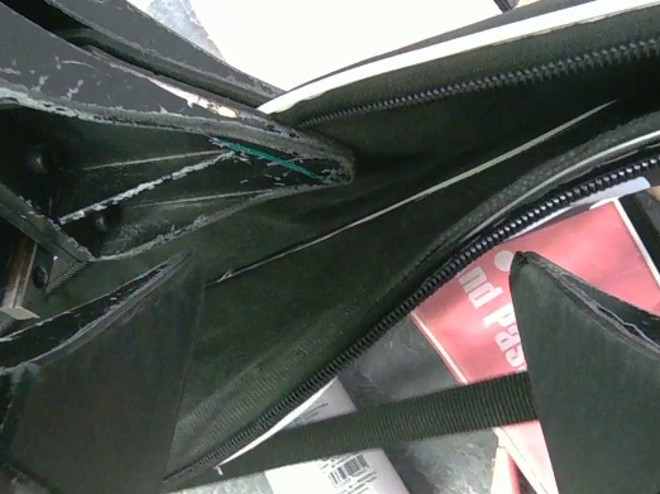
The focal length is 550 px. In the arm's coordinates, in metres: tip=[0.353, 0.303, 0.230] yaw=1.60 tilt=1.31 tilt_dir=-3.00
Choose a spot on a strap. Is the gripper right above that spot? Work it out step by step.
Strap: pixel (486, 404)
Where the gripper would land: (487, 349)
Offset right in the image ≈ -0.005 m
Offset up in the image ≈ -0.029 m
Image right, in the arm's axes = (cos(yaw), sin(yaw)) = (cos(1.60), sin(1.60)) = (-0.029, 1.000)
Image up, in the arm's axes = (-sin(yaw), cos(yaw)) = (-1.000, -0.029)
Move = offset right * image right + offset up * image up = -0.005 * (-0.029, 1.000) + (-0.029) * (-1.000, -0.029) = (0.029, -0.004) m
New position = tip + move = (0.353, 0.303) + (0.029, -0.004) = (0.382, 0.299) m
Length of the move = sqrt(0.029^2 + (-0.004)^2) = 0.029 m
Lined up (within 0.02 m)? 0.029 >= 0.02, so no
